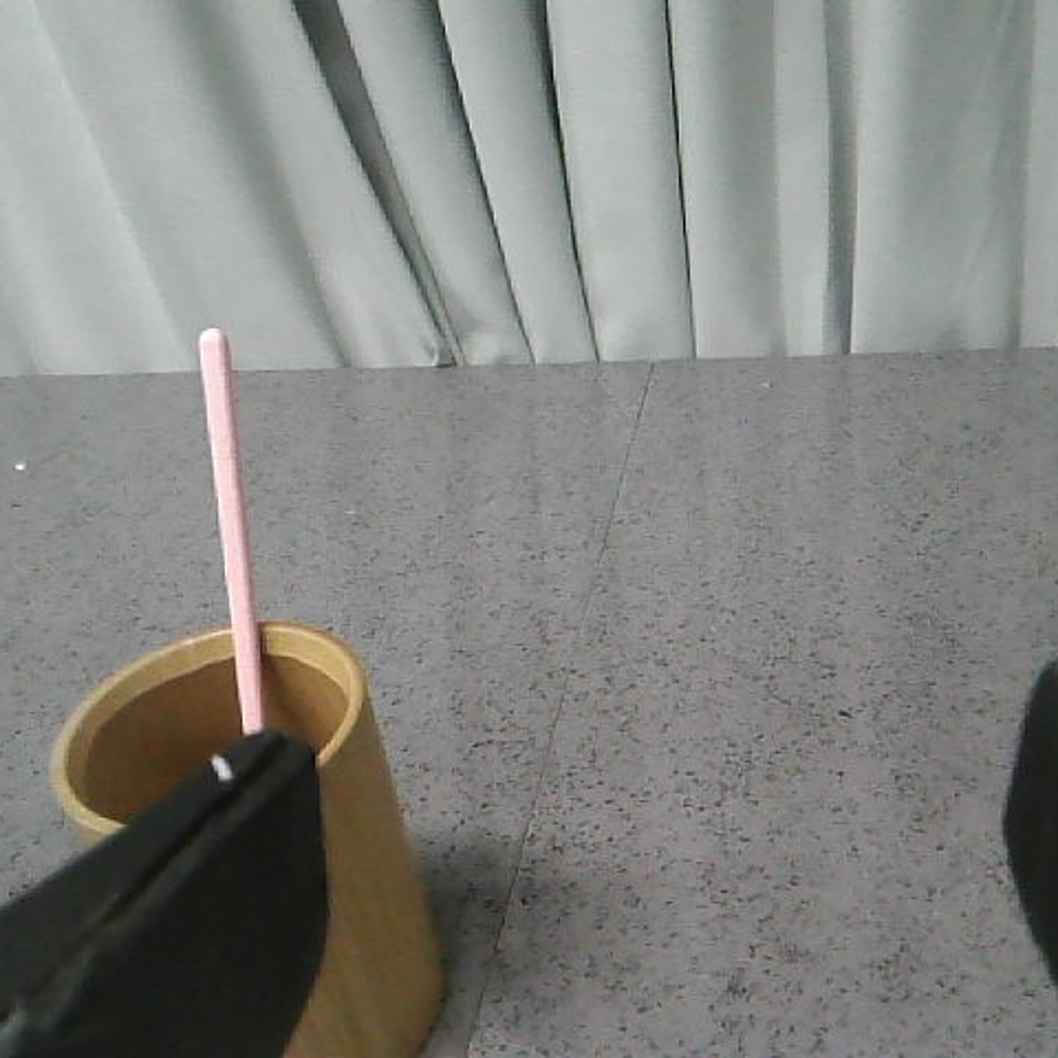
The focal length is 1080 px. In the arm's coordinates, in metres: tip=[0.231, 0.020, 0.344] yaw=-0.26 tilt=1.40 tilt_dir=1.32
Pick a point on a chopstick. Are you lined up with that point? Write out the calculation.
Chopstick: pixel (225, 525)
Going straight down, the gripper lands: below the picture
Gap right in the picture: about -0.131 m
Gap up in the picture: about 0.186 m
Picture right, in the arm's axes = (cos(yaw), sin(yaw)) = (cos(-0.26), sin(-0.26)) = (0.966, -0.257)
Picture up, in the arm's axes = (-sin(yaw), cos(yaw)) = (0.257, 0.966)
Move = gap right * picture right + gap up * picture up = -0.131 * (0.966, -0.257) + 0.186 * (0.257, 0.966) = (-0.079, 0.213) m
New position = tip + move = (0.231, 0.020) + (-0.079, 0.213) = (0.152, 0.233) m
Distance to move = sqrt((-0.079)^2 + 0.213^2) = 0.227 m
Lined up (within 0.02 m)? 0.227 >= 0.02, so no
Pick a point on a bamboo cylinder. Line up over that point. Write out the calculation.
Bamboo cylinder: pixel (358, 858)
Going straight down, the gripper lands: below the picture
Gap right in the picture: about -0.097 m
Gap up in the picture: about 0.125 m
Picture right, in the arm's axes = (cos(yaw), sin(yaw)) = (cos(-0.26), sin(-0.26)) = (0.966, -0.257)
Picture up, in the arm's axes = (-sin(yaw), cos(yaw)) = (0.257, 0.966)
Move = gap right * picture right + gap up * picture up = -0.097 * (0.966, -0.257) + 0.125 * (0.257, 0.966) = (-0.062, 0.146) m
New position = tip + move = (0.231, 0.020) + (-0.062, 0.146) = (0.169, 0.166) m
Distance to move = sqrt((-0.062)^2 + 0.146^2) = 0.159 m
Lined up before moving (within 0.02 m)? 0.159 >= 0.02, so no
